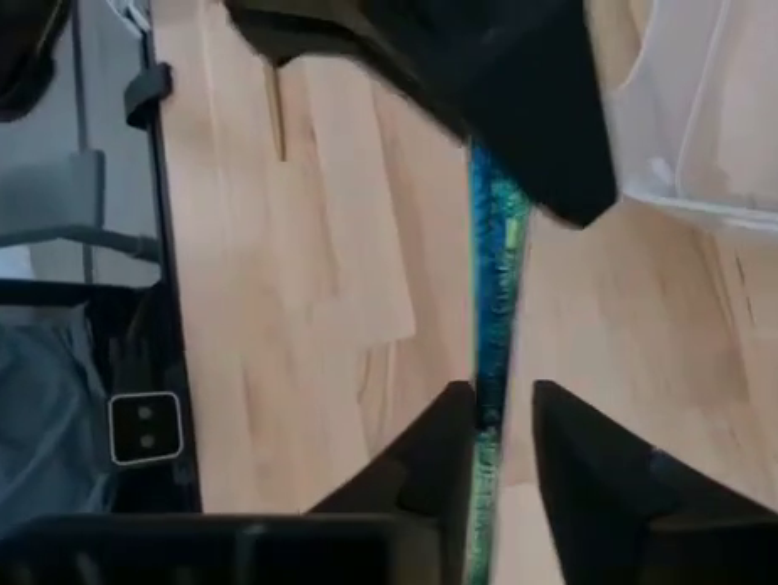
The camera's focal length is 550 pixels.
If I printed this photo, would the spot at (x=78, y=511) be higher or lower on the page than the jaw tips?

The spot at (x=78, y=511) is lower in the photo.

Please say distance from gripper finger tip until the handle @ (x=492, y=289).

Something like 2.2 cm.

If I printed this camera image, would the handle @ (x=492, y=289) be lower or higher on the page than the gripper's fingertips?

In the camera image, the handle @ (x=492, y=289) appears higher than the gripper's fingertips.

